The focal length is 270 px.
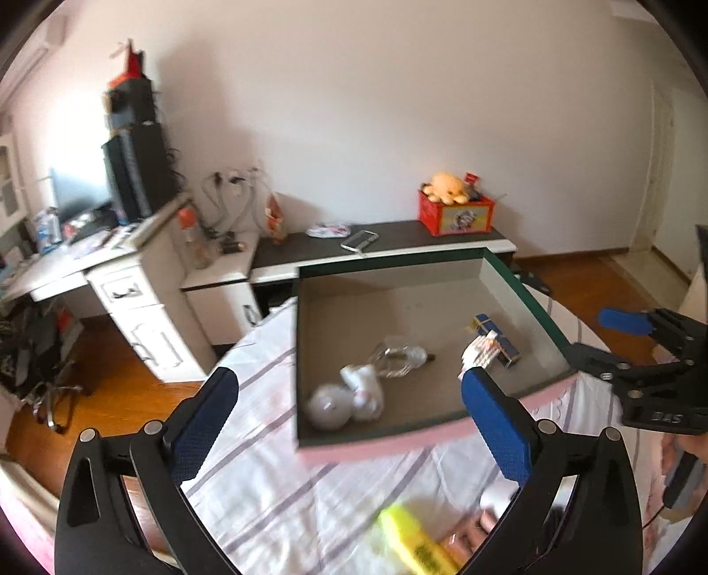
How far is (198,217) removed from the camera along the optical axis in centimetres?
115.1

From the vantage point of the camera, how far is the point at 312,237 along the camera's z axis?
1.23 meters

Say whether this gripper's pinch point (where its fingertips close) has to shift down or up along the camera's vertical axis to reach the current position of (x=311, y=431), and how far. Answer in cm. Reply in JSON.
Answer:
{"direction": "down", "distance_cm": 7.9}

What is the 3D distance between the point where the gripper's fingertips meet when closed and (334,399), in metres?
0.10

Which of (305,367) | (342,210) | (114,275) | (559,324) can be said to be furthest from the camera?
(342,210)

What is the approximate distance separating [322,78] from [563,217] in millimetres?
1784

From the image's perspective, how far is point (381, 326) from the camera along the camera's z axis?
33.4cm

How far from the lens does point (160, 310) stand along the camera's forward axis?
0.81 meters

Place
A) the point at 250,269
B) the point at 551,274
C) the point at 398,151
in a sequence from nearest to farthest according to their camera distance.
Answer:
1. the point at 250,269
2. the point at 398,151
3. the point at 551,274

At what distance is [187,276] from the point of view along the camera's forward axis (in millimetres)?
1001

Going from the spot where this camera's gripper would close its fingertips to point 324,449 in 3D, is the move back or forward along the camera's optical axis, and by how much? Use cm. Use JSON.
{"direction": "forward", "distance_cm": 4.9}

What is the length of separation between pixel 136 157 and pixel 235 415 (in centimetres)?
98.5

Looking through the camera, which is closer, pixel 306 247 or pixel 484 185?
pixel 306 247

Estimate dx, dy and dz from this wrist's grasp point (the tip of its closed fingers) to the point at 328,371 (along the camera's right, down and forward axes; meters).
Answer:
(-0.020, 0.051, 0.151)

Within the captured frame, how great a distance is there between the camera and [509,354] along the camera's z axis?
10.27 inches

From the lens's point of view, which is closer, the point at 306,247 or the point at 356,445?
the point at 356,445

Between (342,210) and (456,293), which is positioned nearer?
(456,293)

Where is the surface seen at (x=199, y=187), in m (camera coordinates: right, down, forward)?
(-0.688, -0.483, 1.073)

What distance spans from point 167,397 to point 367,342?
1.21 m

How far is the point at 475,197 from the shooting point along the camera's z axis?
1170 mm

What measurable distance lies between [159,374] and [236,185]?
3.142 feet

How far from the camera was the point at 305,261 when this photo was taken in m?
1.07

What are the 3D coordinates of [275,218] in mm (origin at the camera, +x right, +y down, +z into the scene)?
(-313, -318, 1132)

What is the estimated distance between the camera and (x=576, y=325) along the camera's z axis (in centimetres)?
29.4

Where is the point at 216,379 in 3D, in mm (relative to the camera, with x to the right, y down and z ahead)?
(-49, 33, 91)

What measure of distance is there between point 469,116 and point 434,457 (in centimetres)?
141.7

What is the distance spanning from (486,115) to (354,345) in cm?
139.1
